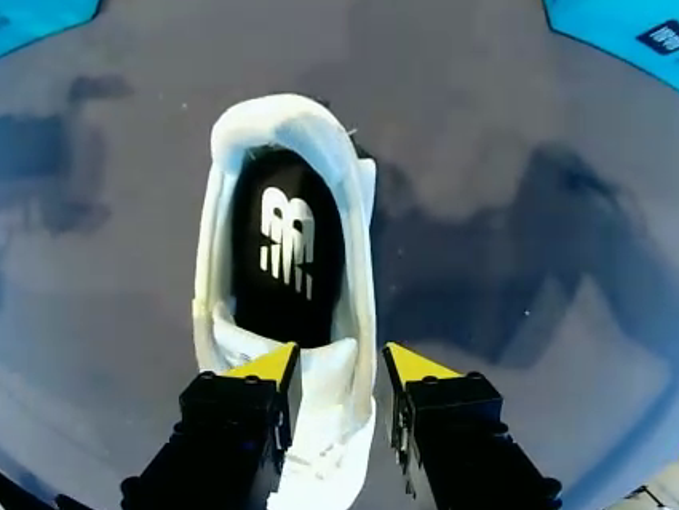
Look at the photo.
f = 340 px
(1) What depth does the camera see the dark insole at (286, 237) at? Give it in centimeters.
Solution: 17.7 centimeters.
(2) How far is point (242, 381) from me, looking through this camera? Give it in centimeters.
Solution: 8.8 centimeters.
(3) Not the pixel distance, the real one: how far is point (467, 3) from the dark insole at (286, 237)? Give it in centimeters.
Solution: 22.8 centimeters.
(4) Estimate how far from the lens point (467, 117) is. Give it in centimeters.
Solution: 21.2 centimeters.
